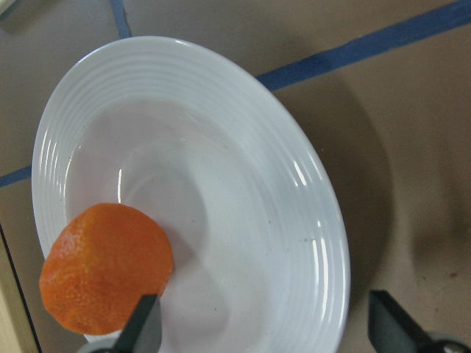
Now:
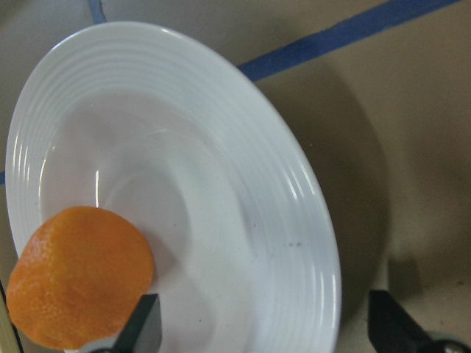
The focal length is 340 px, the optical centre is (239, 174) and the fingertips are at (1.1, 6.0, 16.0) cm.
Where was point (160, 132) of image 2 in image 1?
[180, 134]
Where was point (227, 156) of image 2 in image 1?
[247, 158]
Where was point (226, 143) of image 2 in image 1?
[244, 144]
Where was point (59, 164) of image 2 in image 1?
[84, 163]
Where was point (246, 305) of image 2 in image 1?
[260, 295]
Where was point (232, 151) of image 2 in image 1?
[252, 153]
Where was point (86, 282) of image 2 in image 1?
[117, 273]
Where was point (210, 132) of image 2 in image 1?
[228, 134]
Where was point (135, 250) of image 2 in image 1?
[156, 244]
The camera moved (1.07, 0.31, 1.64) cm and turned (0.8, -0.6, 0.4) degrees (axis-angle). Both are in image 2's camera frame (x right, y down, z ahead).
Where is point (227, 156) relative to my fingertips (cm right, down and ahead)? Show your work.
In image 1: (247, 158)
Lens distortion: small
With the camera's turn undone = (247, 158) rotated by (-0.8, 0.6, -0.4) degrees = (250, 163)
Disparity in x = 250 - 227 = 23 px
Pixels from centre = 250 - 239 = 11 px
Depth = (focal length · move right - pixels from centre · move ahead) / disparity = (340 · 1.07 - 11 · 1.64) / 23 = (363.8 - 18.04) / 23 = 345.76 / 23 = 15.0 cm
Right of the camera = (x - centre x) · depth / focal length = (227 - 239) · 15.0 / 340 = -0.5 cm
Down from the camera = (y - centre y) · depth / focal length = (156 - 174) · 15.0 / 340 = -0.8 cm
From the fingertips = (right, down, depth) - fingertips = (-0.5, -0.8, 15.0) - (1.1, 6.0, 16.0) = (-1.6, -6.8, -1.0) cm
If I closed now, would that point be between the fingertips? no
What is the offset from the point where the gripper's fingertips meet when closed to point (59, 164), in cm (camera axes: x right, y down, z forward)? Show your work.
In image 1: (84, 163)
Lens distortion: small
With the camera's turn undone = (84, 163) rotated by (-0.8, 0.6, -0.4) degrees = (88, 169)
Disparity in x = 88 - 59 = 29 px
Pixels from centre = 88 - 239 = -151 px
Depth = (focal length · move right - pixels from centre · move ahead) / disparity = (340 · 1.07 - (-151) · 1.64) / 29 = (363.8 - (-247.64)) / 29 = 611.44 / 29 = 21.1 cm
Right of the camera = (x - centre x) · depth / focal length = (59 - 239) · 21.1 / 340 = -11.2 cm
Down from the camera = (y - centre y) · depth / focal length = (164 - 174) · 21.1 / 340 = -0.6 cm
From the fingertips = (right, down, depth) - fingertips = (-11.2, -0.6, 21.1) - (1.1, 6.0, 16.0) = (-12.3, -6.6, 5.1) cm
If I closed now, would that point be between the fingertips? no
